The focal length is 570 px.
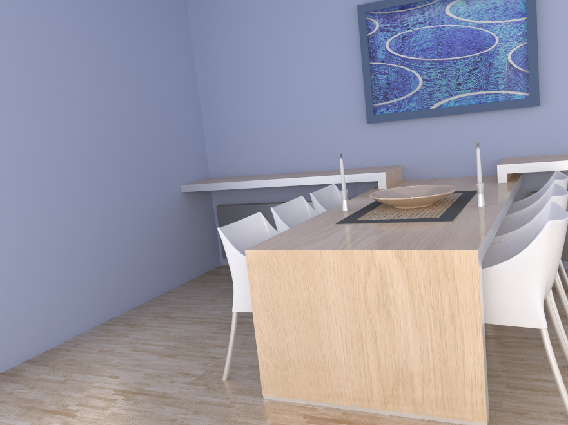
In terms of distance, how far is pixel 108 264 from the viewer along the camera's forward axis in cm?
416

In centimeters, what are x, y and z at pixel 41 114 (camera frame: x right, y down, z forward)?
(-155, -63, 368)

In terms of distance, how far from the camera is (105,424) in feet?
8.49

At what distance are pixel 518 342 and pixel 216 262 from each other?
308 cm

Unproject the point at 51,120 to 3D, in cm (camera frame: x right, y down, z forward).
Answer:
(-152, -60, 375)

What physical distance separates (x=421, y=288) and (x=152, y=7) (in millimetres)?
3554

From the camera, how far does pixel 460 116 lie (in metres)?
4.30

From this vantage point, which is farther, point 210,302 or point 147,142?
point 147,142

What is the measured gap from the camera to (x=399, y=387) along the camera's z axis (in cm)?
236

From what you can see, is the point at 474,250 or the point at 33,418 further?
the point at 33,418

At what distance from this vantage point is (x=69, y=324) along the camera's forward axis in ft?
12.5

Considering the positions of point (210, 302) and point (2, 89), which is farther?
point (210, 302)

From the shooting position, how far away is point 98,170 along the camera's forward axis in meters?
4.11

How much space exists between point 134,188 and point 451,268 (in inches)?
115

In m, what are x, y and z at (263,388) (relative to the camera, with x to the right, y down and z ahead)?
(-0.10, 0.83, 2.66)

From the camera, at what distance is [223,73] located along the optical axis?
5.11 m

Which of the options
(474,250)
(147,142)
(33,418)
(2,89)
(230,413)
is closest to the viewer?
(474,250)

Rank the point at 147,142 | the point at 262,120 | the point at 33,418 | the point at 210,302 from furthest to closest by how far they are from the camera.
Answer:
the point at 262,120, the point at 147,142, the point at 210,302, the point at 33,418

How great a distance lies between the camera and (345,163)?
15.6 ft

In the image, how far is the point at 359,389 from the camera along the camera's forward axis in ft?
8.00

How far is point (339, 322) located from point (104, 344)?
1.89m

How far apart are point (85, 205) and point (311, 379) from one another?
2.24 meters

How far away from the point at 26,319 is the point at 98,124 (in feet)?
4.76
